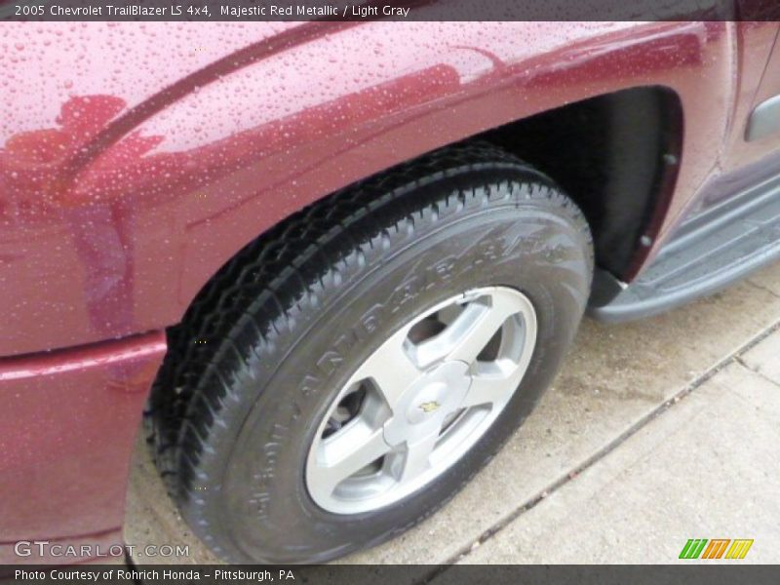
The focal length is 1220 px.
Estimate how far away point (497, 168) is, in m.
1.747
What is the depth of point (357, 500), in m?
1.926
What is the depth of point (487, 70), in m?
1.515
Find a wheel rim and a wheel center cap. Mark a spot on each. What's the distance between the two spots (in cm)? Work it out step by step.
Wheel rim: pixel (420, 400), depth: about 183.8 cm
Wheel center cap: pixel (428, 403), depth: about 185.6 cm
Gap across the image: about 1.4 cm
Depth gap = 185.6 - 183.8 = 1.8 cm
Distance = sqrt(gap across the image^2 + depth gap^2) = sqrt(1.4^2 + 1.8^2) = 2.3 cm
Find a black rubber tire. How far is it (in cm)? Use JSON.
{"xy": [337, 324], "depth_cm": 161.2}
